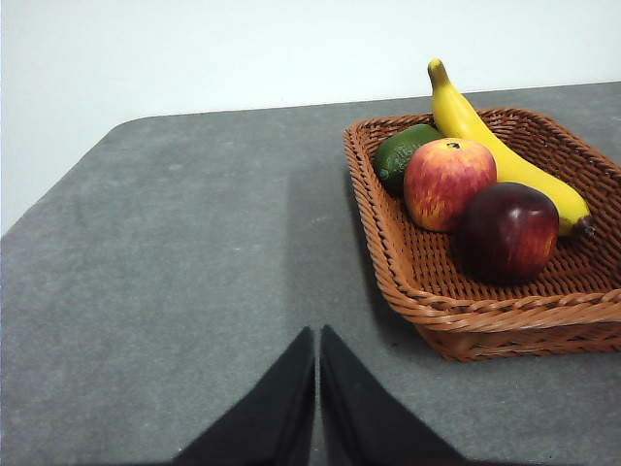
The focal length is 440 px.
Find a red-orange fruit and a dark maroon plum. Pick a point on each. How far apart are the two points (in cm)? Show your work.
Red-orange fruit: at (448, 181), depth ≈ 31.8 cm
Dark maroon plum: at (508, 232), depth ≈ 26.7 cm
Gap across the image ≈ 4.3 cm
Depth gap = 31.8 - 26.7 = 5.1 cm
Straight-line distance = √(gap across the image² + depth gap²) = √(4.3² + 5.1²) = 6.7 cm
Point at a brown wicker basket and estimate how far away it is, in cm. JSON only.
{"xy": [456, 313], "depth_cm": 21.3}
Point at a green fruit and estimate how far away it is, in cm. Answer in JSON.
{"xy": [403, 156], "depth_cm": 38.1}
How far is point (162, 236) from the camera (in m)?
0.39
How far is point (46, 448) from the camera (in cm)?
22.6
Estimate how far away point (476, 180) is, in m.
0.32
